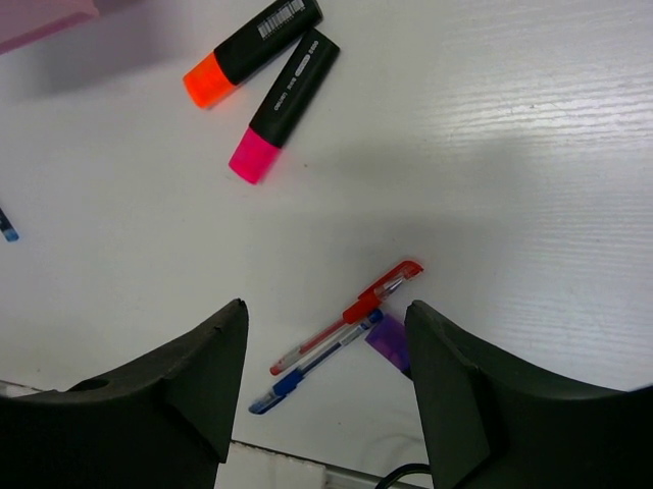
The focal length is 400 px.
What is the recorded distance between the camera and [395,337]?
26.3cm

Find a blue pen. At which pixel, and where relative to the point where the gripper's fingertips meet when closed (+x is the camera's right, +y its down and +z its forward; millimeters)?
(312, 364), offset (-13, 65, 153)

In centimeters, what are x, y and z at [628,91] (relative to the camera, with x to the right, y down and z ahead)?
(14.7, -7.9, 19.8)

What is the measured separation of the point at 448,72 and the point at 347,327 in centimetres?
17.5

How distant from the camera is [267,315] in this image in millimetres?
311

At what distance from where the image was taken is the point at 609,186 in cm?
21.0

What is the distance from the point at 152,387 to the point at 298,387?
0.851 feet

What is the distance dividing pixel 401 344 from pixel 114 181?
27.2 cm

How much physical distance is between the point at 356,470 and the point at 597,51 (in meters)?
0.318

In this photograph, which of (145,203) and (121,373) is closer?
(121,373)

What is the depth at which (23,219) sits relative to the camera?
39.7cm

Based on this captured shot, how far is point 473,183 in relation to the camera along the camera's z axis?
23.5 centimetres

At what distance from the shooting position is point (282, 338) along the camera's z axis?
0.312m

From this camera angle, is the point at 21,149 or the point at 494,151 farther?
the point at 21,149

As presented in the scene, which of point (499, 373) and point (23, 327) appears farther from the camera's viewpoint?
point (23, 327)

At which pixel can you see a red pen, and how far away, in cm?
[350,315], 27.7 cm

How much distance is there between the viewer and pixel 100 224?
358 millimetres

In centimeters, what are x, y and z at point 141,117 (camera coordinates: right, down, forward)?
(-15.2, -10.4, 31.3)

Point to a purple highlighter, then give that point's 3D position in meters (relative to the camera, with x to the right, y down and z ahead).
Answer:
[389, 341], at (0.036, 0.061, 0.263)

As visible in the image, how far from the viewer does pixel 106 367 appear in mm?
402
